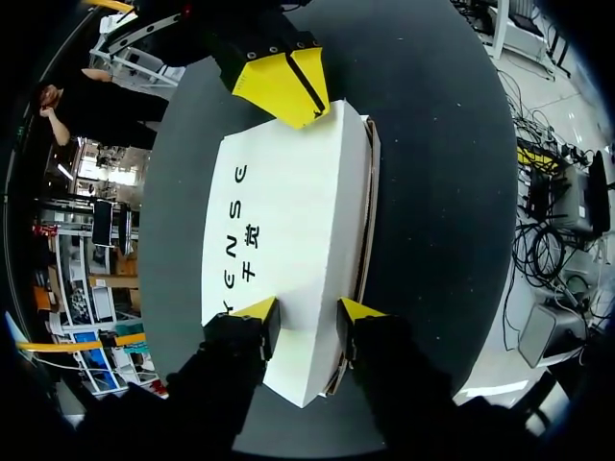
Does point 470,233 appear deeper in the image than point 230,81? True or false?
True.
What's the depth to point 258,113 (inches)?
~8 in.
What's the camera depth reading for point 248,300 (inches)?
~5 in.
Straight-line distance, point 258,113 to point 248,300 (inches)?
~8 in.
